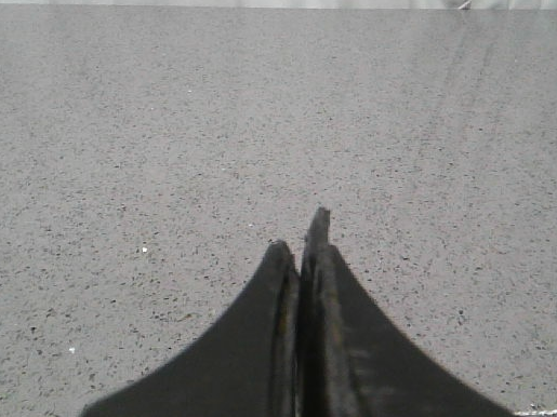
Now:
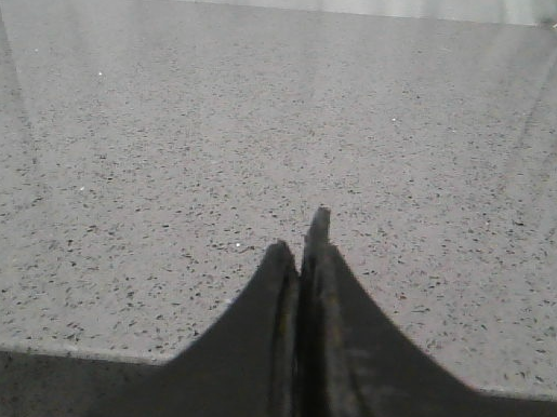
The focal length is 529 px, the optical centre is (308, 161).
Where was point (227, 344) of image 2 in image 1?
on the gripper
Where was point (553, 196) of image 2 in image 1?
[435, 223]
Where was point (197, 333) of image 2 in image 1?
hidden
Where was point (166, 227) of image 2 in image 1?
[113, 302]
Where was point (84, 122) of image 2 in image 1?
[24, 187]
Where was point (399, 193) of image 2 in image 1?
hidden
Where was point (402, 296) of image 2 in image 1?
hidden
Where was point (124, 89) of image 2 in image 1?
[56, 137]
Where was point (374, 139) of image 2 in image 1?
[290, 176]
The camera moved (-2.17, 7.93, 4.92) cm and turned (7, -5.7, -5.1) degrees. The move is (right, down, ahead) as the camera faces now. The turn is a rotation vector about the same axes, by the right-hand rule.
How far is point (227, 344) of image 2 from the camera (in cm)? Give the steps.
Match in image 1: it moves with the camera, so can't triangulate
Depth by eye ≈ 7.2 cm
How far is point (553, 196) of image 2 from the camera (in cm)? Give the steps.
Match in image 1: (435, 223)
Lens distortion: small
Corrected for the turn = (435, 223) rotated by (-7, 5.7, 5.1) degrees = (487, 307)
Parallax in y = 307 - 196 = 111 px
Pixels from centre = 307 - 161 = 146 px
Depth = (focal length · move down - pixels from centre · move ahead) / parallax = (529 · 7.93 - 146 · 4.92) / 111 = (4194.97 - 718.32) / 111 = 3476.65 / 111 = 31.3 cm
